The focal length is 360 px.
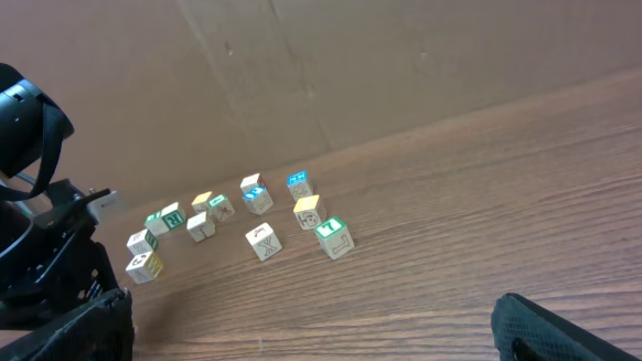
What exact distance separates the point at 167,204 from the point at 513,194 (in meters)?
0.643

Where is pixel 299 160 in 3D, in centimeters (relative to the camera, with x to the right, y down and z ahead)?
(-4.0, -3.7, 67.4)

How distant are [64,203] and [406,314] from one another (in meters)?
0.328

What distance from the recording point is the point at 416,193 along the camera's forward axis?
442 mm

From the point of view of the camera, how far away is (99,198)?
338mm

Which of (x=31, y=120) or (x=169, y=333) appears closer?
(x=31, y=120)

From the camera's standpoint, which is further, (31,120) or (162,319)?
(162,319)

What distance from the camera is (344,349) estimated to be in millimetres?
294

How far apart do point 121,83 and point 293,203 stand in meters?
0.413

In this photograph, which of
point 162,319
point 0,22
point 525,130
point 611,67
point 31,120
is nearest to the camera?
point 31,120

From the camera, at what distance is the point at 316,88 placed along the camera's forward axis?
60.2cm

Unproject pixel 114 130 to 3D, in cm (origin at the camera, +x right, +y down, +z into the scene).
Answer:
(-41.9, -10.1, 72.3)

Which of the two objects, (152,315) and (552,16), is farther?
(552,16)

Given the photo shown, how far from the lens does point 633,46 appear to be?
48.8 centimetres

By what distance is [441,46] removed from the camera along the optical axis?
533 millimetres

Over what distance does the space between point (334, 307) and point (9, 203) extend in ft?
0.917

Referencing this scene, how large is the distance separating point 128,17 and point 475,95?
0.584 meters

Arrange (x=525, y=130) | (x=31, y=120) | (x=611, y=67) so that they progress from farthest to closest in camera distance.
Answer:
1. (x=611, y=67)
2. (x=525, y=130)
3. (x=31, y=120)

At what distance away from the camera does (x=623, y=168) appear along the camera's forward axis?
1.126ft

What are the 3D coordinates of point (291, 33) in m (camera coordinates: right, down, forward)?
(-0.046, -0.231, 0.562)

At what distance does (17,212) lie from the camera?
274 mm

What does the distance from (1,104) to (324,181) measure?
390 millimetres

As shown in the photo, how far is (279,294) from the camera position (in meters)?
0.380
